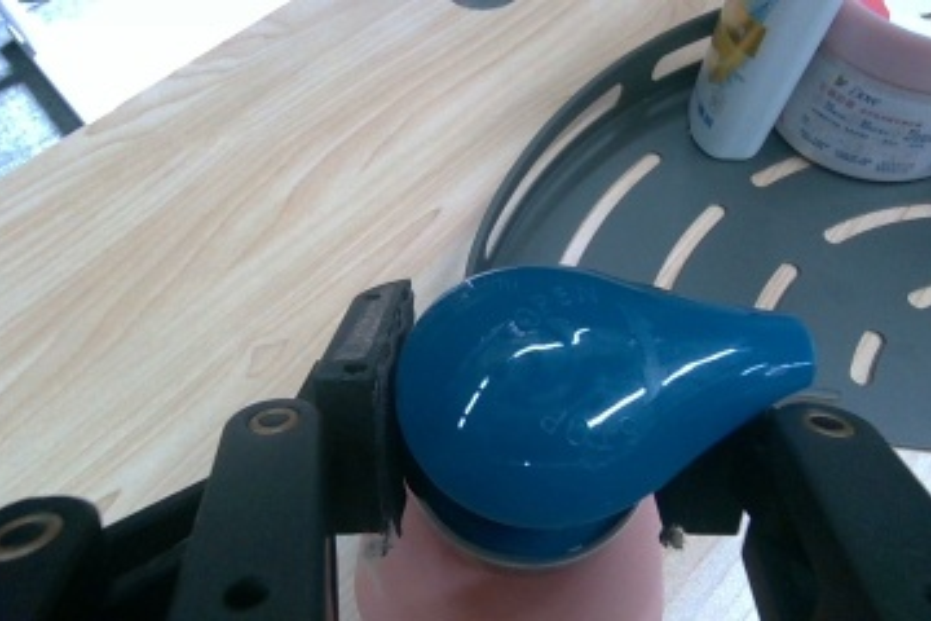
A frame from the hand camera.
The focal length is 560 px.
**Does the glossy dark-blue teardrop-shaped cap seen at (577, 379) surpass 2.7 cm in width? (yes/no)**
yes

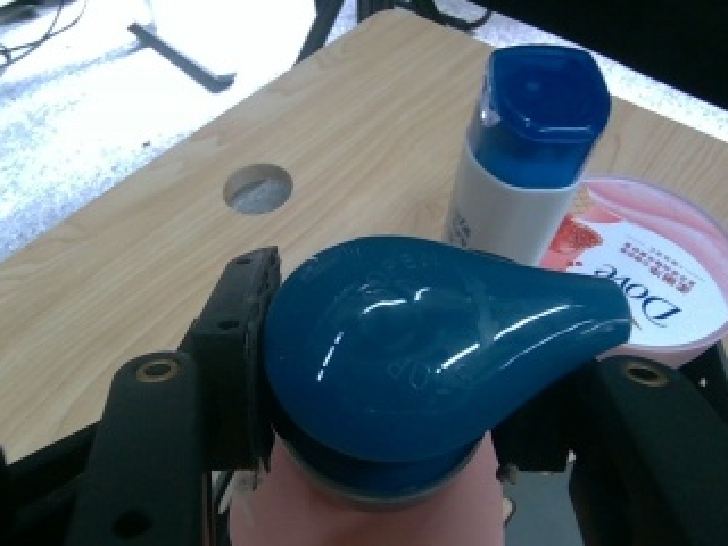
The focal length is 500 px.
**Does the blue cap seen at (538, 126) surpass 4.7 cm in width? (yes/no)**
no

